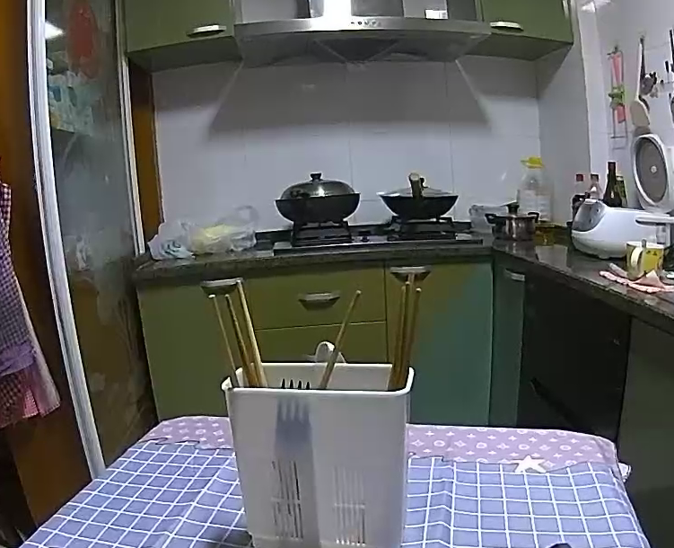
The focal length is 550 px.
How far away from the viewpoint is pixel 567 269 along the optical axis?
142.3cm

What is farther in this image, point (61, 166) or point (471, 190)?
point (471, 190)

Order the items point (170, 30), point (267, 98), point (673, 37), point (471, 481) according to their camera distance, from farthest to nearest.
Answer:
point (267, 98), point (170, 30), point (673, 37), point (471, 481)

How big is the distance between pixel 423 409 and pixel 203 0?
5.845ft

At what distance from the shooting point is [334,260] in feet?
6.276

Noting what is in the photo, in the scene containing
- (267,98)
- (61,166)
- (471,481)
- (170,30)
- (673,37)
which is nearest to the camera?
(471,481)

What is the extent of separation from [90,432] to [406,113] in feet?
5.995

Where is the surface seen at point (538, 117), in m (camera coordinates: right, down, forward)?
(0.945, -0.779, 2.441)

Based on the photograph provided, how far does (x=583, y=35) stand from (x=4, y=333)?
7.526ft

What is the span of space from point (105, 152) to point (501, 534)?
5.732 feet

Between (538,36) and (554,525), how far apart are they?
207.2 centimetres

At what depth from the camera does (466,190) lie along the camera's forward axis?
2.461 m

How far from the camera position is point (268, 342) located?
1950 millimetres

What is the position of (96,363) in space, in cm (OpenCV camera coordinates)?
(-70.1, 23.9, 149.2)

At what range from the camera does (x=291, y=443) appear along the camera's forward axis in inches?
16.10

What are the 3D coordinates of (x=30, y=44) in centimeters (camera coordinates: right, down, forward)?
(-74.0, -63.0, 116.9)

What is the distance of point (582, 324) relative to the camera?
130.4 cm

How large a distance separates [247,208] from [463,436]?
1.709m

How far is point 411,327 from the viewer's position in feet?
1.421

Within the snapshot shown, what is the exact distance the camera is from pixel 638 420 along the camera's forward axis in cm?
103.4

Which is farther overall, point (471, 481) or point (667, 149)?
point (667, 149)

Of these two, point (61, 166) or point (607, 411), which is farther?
point (61, 166)

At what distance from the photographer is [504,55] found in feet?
7.658
